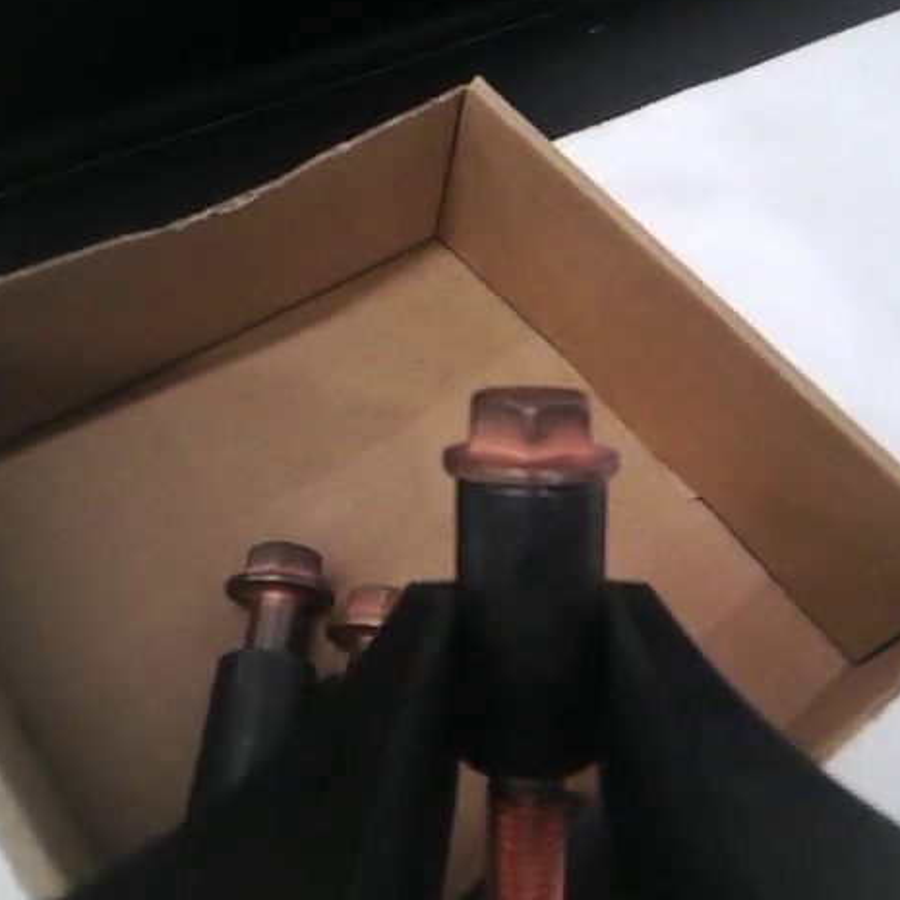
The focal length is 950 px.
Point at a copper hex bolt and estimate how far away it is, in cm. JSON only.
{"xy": [368, 604], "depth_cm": 17.9}
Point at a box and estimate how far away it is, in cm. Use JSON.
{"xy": [136, 407], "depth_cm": 20.5}
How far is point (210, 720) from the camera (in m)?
0.164
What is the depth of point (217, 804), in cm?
7.2
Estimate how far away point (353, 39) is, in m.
0.299
